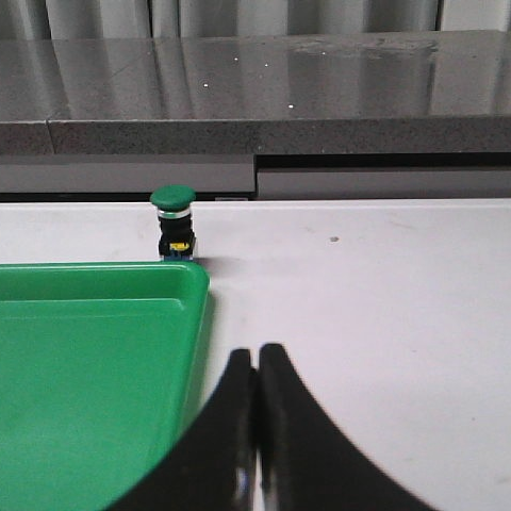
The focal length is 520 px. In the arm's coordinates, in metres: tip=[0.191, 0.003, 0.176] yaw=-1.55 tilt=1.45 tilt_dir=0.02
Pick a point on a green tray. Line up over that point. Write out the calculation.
Green tray: at (54, 367)
Where the gripper would land: below the image
Gap right in the image ≈ -0.153 m
Gap up in the image ≈ 0.202 m
Image right, in the arm's axes = (cos(yaw), sin(yaw)) = (cos(-1.55), sin(-1.55)) = (0.021, -1.000)
Image up, in the arm's axes = (-sin(yaw), cos(yaw)) = (1.000, 0.021)
Move = gap right · image right + gap up · image up = -0.153 · (0.021, -1.000) + 0.202 · (1.000, 0.021) = (0.199, 0.157) m
Target = tip + move = (0.191, 0.003) + (0.199, 0.157) = (0.390, 0.160) m
Length of the move = √(0.199² + 0.157²) = 0.253 m
Lined up before moving (within 0.02 m)? 0.253 ≥ 0.02, so no
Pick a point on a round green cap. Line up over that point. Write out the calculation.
Round green cap: at (175, 197)
Where the gripper would land: below the image
Gap right in the image ≈ -0.074 m
Gap up in the image ≈ 0.320 m
Image right, in the arm's axes = (cos(yaw), sin(yaw)) = (cos(-1.55), sin(-1.55)) = (0.021, -1.000)
Image up, in the arm's axes = (-sin(yaw), cos(yaw)) = (1.000, 0.021)
Move = gap right · image right + gap up · image up = -0.074 · (0.021, -1.000) + 0.320 · (1.000, 0.021) = (0.318, 0.081) m
Target = tip + move = (0.191, 0.003) + (0.318, 0.081) = (0.509, 0.084) m
Length of the move = √(0.318² + 0.081²) = 0.328 m
Lined up before moving (within 0.02 m)? 0.328 ≥ 0.02, so no
